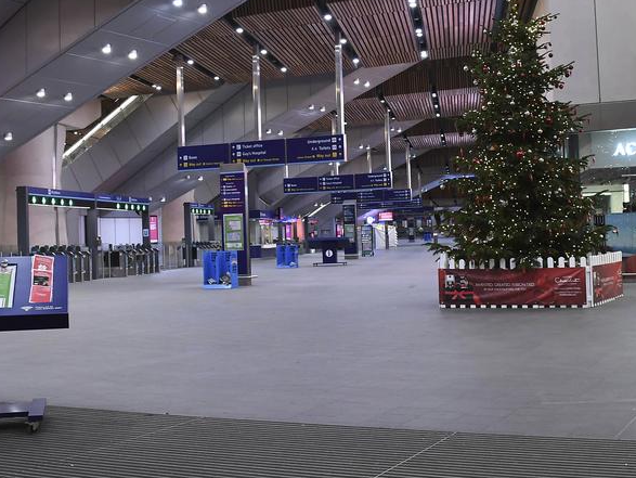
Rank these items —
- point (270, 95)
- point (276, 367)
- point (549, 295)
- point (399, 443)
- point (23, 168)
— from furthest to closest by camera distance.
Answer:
1. point (270, 95)
2. point (23, 168)
3. point (549, 295)
4. point (276, 367)
5. point (399, 443)

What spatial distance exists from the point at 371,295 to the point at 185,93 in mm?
16158

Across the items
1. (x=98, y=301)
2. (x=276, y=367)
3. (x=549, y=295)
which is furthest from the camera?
(x=98, y=301)

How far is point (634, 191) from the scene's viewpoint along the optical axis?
17734 mm

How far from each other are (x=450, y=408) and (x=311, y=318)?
687 cm

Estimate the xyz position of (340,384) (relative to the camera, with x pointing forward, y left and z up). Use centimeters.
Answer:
(692, -18, -115)

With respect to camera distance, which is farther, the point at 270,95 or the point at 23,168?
the point at 270,95

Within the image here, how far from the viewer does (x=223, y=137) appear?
107 ft

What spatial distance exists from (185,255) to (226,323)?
24.8m

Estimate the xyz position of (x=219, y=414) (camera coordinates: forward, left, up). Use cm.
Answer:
(581, 67, -118)

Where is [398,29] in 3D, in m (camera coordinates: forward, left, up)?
(22.39, -2.13, 5.55)

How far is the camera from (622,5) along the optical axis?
56.8ft

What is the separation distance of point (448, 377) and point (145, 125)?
84.5 feet

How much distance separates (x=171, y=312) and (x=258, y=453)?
9673 mm

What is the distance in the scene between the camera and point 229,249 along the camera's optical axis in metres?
22.7

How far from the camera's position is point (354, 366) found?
779cm

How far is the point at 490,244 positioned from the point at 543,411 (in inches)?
294

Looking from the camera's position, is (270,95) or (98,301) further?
(270,95)

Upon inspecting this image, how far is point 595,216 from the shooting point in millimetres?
18054

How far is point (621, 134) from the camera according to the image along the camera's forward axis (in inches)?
695

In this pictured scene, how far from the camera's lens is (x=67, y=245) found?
1066 inches

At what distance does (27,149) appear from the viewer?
25.0 metres
